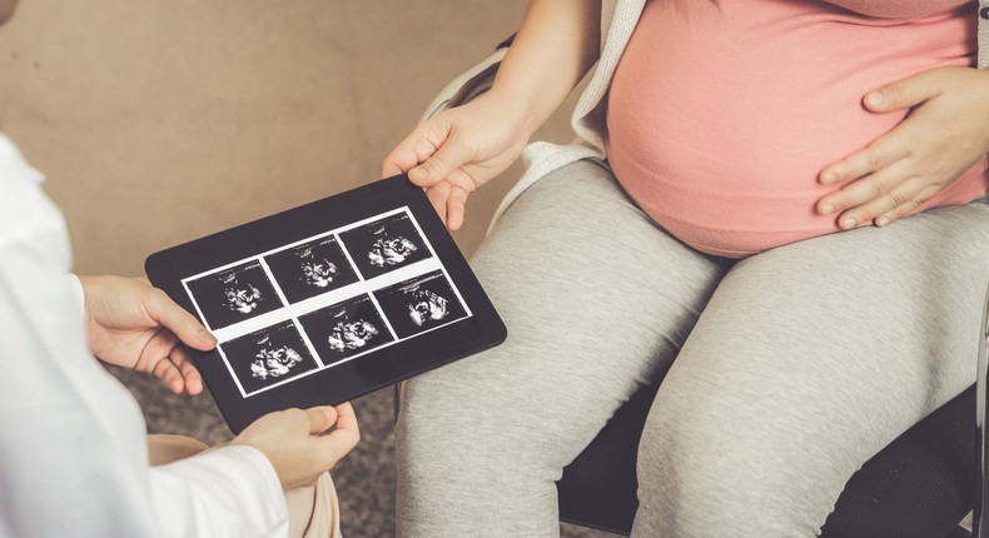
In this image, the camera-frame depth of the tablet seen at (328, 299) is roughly 4 ft.
